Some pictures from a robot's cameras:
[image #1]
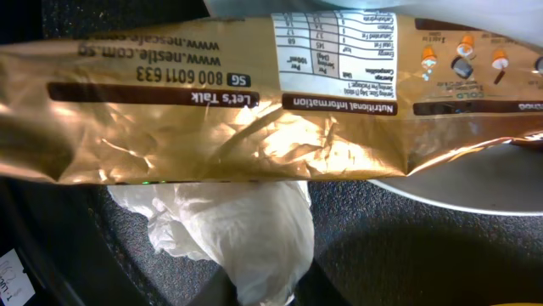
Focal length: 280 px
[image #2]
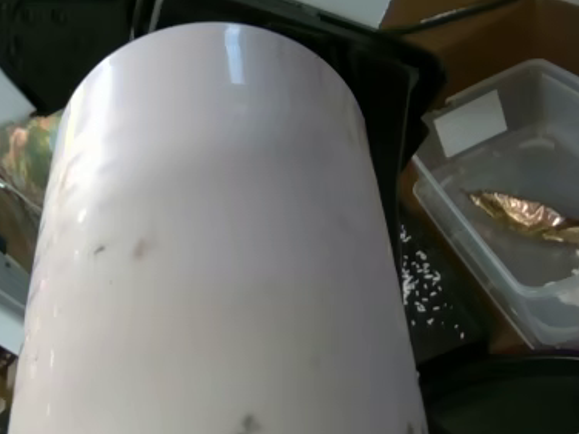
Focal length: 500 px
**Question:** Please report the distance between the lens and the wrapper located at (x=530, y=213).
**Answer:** 58.5 centimetres

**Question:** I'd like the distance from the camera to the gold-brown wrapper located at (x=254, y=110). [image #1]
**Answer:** 6.3 centimetres

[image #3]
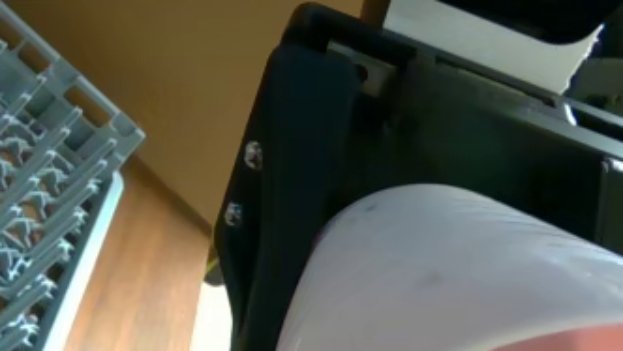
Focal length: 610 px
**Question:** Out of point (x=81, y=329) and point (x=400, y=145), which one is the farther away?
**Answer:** point (x=81, y=329)

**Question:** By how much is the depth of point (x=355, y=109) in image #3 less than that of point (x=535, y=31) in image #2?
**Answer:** 74.6 centimetres

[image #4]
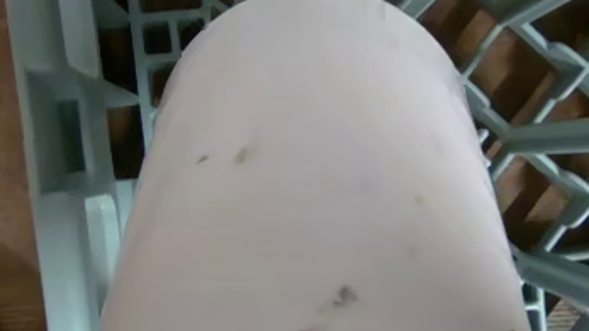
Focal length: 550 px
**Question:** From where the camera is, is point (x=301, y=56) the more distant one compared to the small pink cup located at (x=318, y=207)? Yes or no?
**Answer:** yes

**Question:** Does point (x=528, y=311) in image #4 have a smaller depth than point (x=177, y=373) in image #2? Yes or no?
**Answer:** no

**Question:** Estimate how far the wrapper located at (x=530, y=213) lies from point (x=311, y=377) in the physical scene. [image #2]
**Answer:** 58.1 centimetres

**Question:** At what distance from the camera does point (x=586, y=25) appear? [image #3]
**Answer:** 16.0 centimetres

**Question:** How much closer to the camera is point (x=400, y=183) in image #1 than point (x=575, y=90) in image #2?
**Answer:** 51.8 centimetres

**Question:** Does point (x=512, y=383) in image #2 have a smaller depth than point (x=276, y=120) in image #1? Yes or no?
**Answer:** no

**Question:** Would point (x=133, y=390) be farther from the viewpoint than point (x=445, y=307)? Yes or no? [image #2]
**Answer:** no

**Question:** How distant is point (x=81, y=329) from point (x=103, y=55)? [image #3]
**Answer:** 36.4 centimetres

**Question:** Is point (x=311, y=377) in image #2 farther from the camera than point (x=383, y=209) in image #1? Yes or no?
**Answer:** no

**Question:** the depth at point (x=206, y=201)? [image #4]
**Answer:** 8.1 centimetres

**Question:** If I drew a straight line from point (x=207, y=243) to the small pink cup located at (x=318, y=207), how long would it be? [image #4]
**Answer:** 1.6 centimetres

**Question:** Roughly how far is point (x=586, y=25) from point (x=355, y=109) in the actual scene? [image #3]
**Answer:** 6.2 centimetres

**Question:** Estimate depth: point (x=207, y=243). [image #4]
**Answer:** 7.5 centimetres

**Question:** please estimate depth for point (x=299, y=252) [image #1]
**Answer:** 8.0 centimetres

